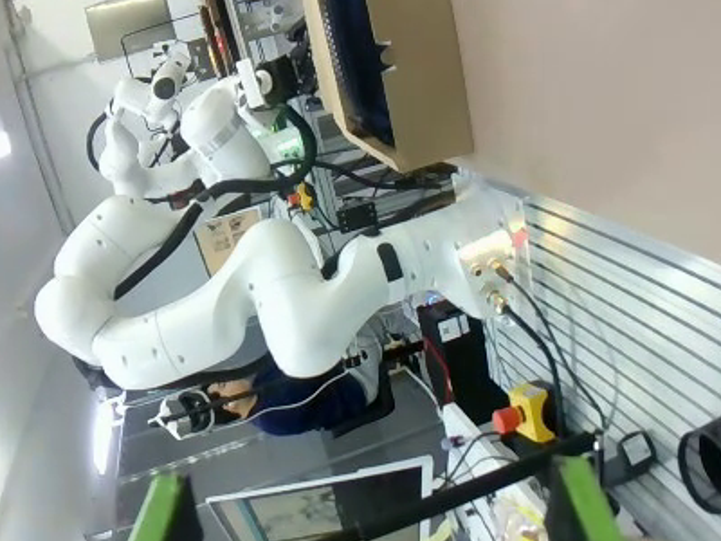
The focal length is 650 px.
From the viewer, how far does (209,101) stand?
103.4cm

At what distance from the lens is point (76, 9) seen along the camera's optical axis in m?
5.525

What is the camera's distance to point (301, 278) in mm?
870

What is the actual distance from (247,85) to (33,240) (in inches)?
175.32

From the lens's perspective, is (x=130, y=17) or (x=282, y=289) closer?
(x=282, y=289)

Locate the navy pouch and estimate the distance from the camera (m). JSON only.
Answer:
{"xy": [345, 17], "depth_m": 0.678}

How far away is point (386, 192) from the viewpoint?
265.6 cm

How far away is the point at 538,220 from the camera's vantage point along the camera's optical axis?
871 mm

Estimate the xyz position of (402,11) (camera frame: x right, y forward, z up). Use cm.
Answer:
(4.2, 59.1, 25.0)

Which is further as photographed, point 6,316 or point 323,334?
point 6,316

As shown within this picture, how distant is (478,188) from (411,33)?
16.52 inches

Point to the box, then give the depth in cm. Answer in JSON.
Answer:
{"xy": [411, 65], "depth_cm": 61.4}

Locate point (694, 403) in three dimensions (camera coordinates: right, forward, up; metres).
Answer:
(0.364, 0.626, -0.138)

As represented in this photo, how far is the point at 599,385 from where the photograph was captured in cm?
82.0

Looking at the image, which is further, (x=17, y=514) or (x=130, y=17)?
(x=130, y=17)

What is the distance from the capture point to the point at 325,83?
2.819 ft

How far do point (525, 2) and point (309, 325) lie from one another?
519 mm

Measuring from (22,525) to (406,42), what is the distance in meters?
3.272

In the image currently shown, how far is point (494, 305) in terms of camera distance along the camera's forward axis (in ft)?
3.098
